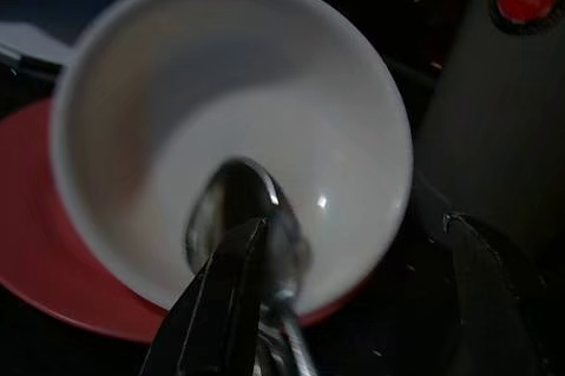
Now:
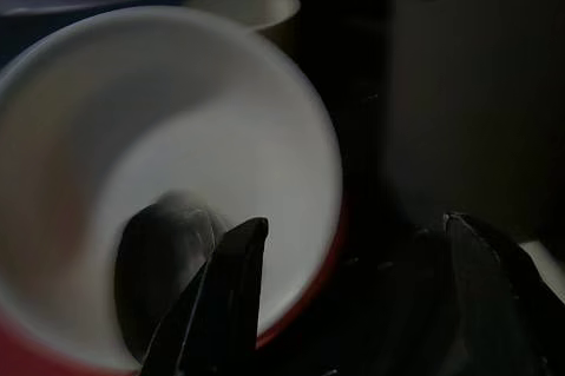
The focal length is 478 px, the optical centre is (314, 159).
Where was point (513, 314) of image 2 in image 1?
on the gripper
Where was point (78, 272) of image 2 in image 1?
[142, 214]
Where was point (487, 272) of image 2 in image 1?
on the gripper
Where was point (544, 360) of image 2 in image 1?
on the gripper
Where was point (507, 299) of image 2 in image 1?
on the gripper
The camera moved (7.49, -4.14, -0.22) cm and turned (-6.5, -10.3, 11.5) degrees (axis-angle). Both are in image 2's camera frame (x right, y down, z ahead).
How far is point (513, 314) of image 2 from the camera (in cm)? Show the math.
Match in image 1: it moves with the camera, so can't triangulate
Depth by eye ≈ 7.6 cm
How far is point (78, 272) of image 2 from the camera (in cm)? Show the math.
Match in image 1: (142, 214)
Lens distortion: small
Corrected for the turn = (142, 214) rotated by (6.5, 10.3, -11.5) degrees = (243, 182)
Disparity in x = 243 - 78 = 165 px
Pixels from centre = 243 - 314 = -71 px
Depth = (focal length * move right - pixels from centre * move ahead) / disparity = (478 * 7.49 - (-71) * (-0.22)) / 165 = (3580.22 - 15.62) / 165 = 3564.6 / 165 = 21.6 cm
